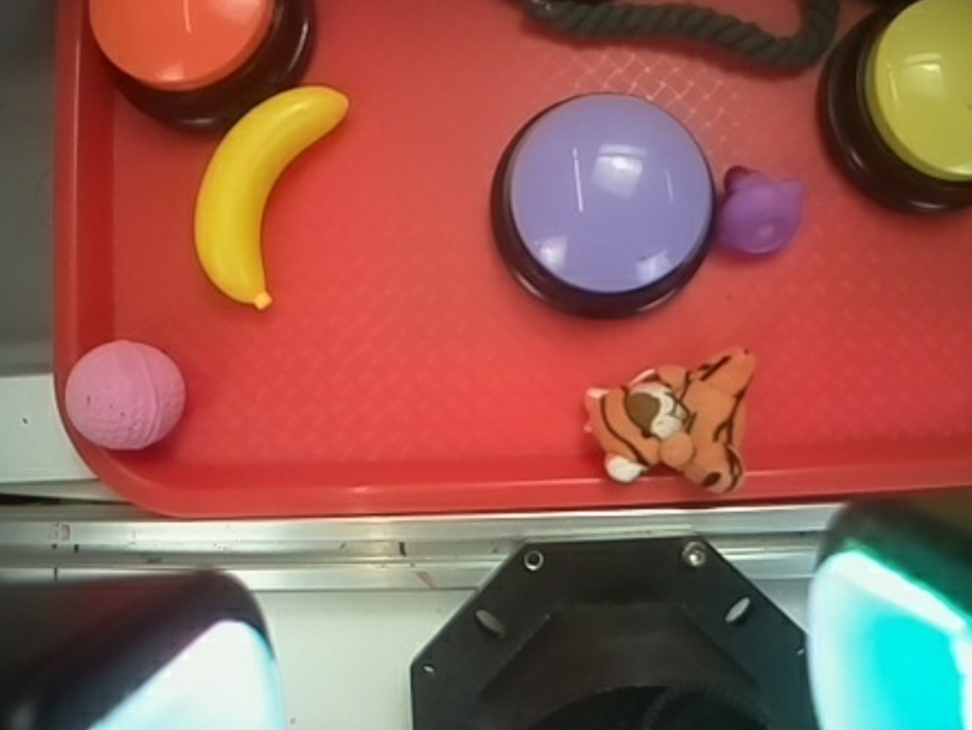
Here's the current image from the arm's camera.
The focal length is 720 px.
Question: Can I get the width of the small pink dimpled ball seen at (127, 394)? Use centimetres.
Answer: approx. 4.2 centimetres

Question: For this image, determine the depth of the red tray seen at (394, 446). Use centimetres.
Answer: approx. 28.8 centimetres

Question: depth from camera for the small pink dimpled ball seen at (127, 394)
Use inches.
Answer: approx. 10.1 inches

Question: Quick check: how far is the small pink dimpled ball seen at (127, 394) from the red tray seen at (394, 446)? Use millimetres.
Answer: approx. 99 millimetres

